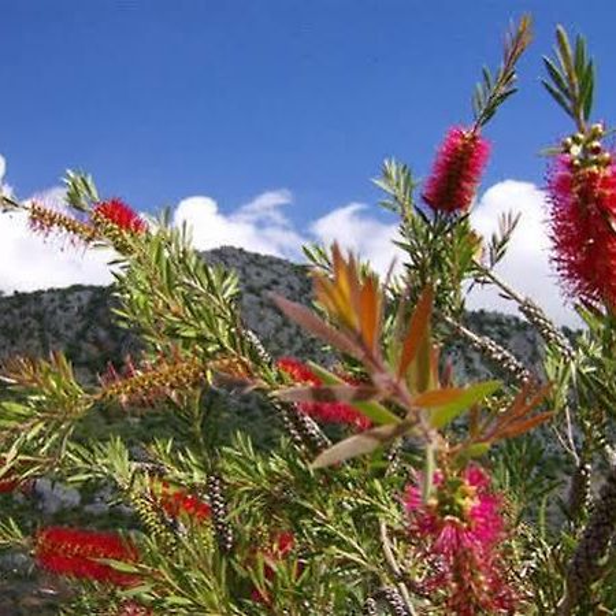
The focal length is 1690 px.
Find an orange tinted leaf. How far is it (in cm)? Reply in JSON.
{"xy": [416, 330], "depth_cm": 75.9}
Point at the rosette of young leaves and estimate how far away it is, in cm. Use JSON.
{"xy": [385, 371], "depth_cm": 75.6}
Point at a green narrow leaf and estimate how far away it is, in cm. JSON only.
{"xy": [360, 444], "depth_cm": 75.9}
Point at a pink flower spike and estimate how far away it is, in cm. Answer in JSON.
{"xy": [456, 171], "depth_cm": 138.0}
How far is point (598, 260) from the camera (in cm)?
98.6
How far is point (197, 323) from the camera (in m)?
1.33
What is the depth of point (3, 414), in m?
1.26
